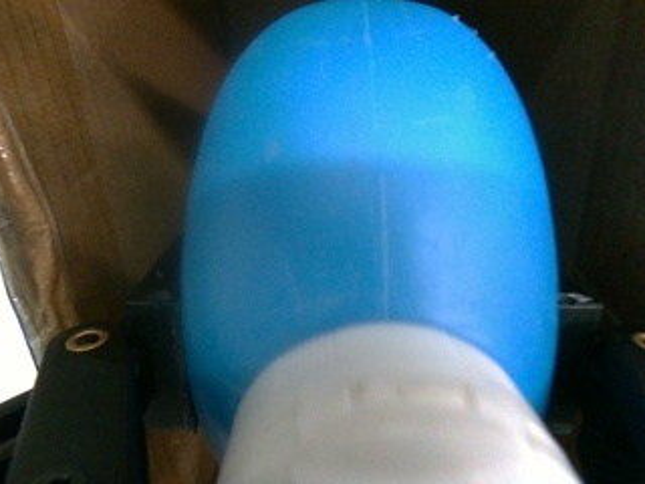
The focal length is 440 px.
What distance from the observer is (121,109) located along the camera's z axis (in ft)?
0.29

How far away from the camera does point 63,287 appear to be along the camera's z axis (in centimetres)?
6.3

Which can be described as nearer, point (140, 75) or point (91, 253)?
point (91, 253)

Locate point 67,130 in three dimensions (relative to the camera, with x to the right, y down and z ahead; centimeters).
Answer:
(-4.3, -1.9, 7.1)

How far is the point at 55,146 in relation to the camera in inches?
2.66

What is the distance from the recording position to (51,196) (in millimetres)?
65

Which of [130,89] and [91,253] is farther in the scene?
[130,89]

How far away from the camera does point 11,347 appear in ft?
0.92

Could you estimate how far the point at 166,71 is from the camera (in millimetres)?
115

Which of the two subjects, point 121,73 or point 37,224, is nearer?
point 37,224

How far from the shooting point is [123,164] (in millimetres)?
89

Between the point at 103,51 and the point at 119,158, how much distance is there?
0.069 feet

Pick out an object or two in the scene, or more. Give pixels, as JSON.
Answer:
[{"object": "white cap", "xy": [390, 414]}, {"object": "blue bottle", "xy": [369, 212]}]

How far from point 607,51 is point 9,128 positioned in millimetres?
99

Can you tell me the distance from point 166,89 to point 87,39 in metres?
0.04

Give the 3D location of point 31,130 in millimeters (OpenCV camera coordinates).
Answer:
(-43, -17, 62)

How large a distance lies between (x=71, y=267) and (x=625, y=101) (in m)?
0.10

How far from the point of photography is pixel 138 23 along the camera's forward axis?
0.10 m
